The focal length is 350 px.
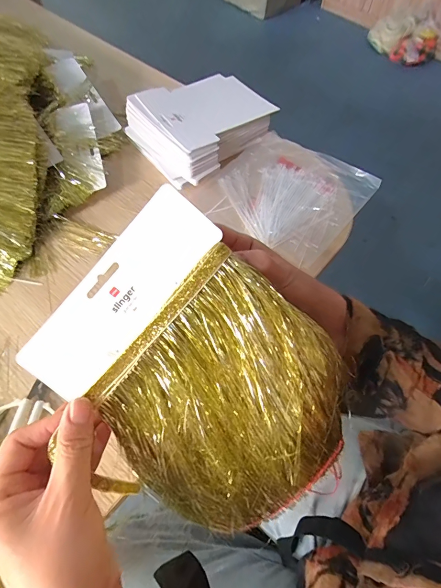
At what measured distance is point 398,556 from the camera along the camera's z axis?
26.3 cm

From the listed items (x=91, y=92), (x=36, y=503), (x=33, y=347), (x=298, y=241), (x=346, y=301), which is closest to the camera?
(x=36, y=503)

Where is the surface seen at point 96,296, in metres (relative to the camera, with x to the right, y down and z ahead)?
(-0.090, 0.002, 0.251)

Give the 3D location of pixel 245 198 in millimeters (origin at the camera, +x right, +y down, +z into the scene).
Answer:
(38, -146, 531)

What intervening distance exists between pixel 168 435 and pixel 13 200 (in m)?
0.38

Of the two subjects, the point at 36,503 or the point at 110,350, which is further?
the point at 110,350

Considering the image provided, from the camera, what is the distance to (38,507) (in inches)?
8.05

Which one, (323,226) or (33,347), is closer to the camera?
(33,347)

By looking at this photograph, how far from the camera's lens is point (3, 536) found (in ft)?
0.64

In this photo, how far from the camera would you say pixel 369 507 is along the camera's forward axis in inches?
16.11

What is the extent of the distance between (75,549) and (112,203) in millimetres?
435

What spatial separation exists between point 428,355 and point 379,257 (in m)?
1.42

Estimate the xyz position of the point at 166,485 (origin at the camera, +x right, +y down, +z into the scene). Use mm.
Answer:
(-40, 141, 254)

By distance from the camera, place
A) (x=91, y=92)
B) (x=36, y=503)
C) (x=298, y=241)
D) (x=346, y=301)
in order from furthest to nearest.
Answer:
(x=91, y=92) → (x=298, y=241) → (x=346, y=301) → (x=36, y=503)

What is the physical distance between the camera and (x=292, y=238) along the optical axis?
0.49 meters

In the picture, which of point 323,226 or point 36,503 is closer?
point 36,503

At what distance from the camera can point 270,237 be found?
0.49 metres

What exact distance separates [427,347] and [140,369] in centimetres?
28.9

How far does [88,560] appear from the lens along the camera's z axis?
0.20 meters

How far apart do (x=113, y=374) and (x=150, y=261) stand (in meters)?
0.08

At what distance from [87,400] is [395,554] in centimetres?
26.1

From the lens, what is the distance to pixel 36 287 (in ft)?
1.44

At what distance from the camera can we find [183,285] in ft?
0.75
